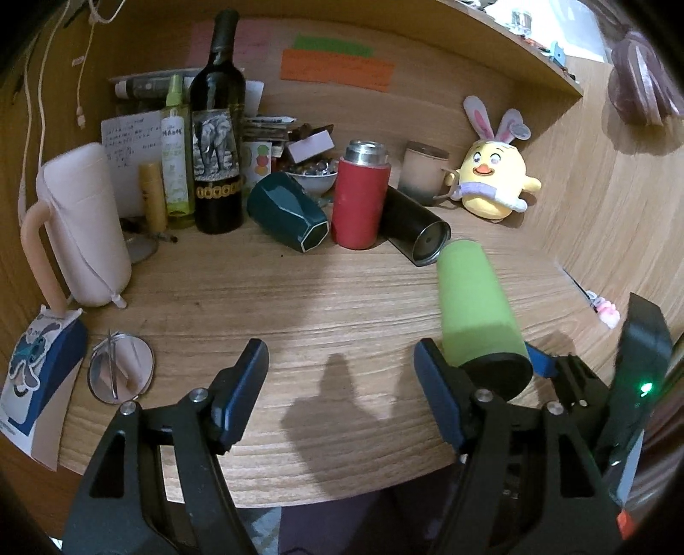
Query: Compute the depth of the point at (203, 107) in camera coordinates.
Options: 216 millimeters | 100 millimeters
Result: 216 millimeters
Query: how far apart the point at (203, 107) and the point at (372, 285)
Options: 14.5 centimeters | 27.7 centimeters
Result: 27.7 centimeters
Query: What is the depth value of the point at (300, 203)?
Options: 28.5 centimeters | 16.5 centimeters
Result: 28.5 centimeters
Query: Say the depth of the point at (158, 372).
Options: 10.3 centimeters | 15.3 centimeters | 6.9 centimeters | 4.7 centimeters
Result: 15.3 centimeters
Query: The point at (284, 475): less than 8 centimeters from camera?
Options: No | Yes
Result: No
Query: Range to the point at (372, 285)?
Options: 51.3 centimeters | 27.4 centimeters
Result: 27.4 centimeters
